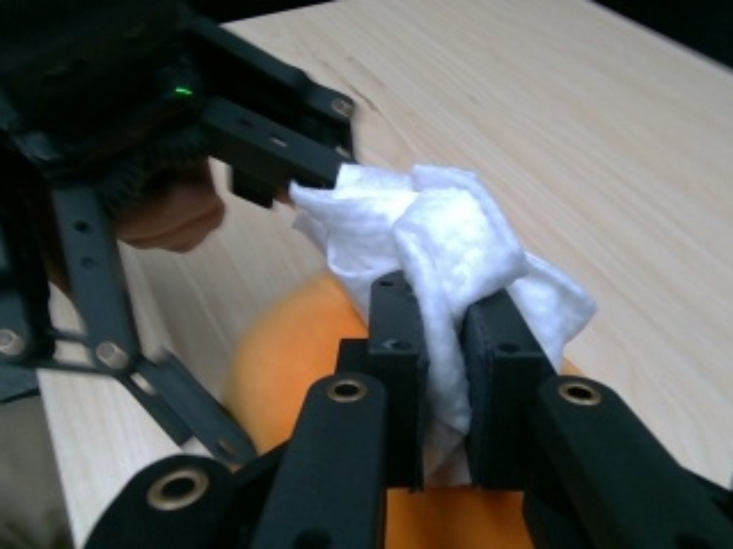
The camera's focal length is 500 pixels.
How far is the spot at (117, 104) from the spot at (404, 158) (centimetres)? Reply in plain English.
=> The vector from the spot at (117, 104) to the spot at (404, 158) has a length of 23.9 cm.
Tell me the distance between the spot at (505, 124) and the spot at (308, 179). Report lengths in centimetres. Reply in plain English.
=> From the spot at (505, 124) to the spot at (308, 179) it is 28.8 cm.
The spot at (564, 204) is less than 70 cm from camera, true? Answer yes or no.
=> yes
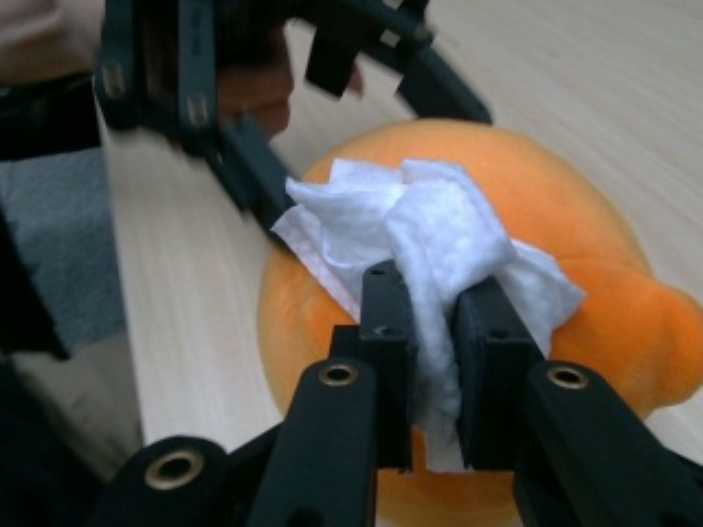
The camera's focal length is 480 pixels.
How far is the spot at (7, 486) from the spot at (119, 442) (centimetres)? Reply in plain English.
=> The vector from the spot at (7, 486) to the spot at (119, 442) has a length of 6.7 cm.
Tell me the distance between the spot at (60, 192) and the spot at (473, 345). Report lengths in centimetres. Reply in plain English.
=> From the spot at (60, 192) to the spot at (473, 345) it is 164.1 cm.
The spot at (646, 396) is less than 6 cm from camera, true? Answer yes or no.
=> no
